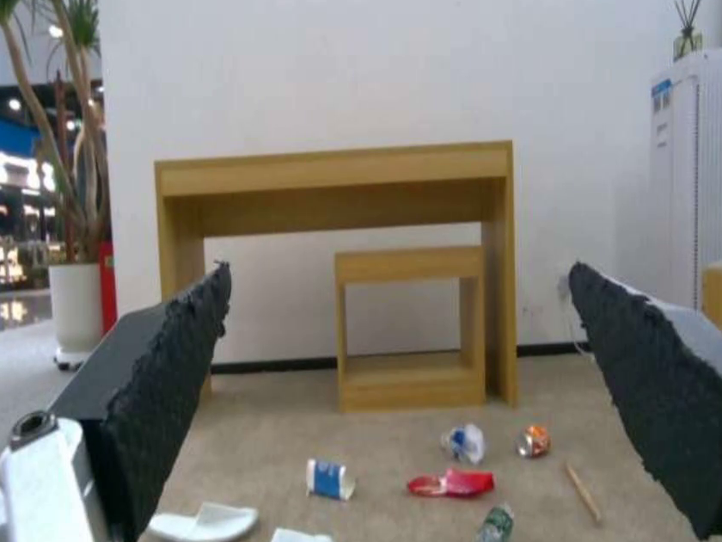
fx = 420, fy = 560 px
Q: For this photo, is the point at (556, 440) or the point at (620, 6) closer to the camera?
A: The point at (556, 440).
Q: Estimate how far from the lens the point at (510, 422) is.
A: About 147 centimeters.
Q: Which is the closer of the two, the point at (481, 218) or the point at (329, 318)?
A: The point at (481, 218).
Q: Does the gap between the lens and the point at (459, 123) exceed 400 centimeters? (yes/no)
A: No.
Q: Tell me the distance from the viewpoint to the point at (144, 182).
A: About 221 centimeters.
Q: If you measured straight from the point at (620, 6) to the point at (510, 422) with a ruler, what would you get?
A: About 178 centimeters.
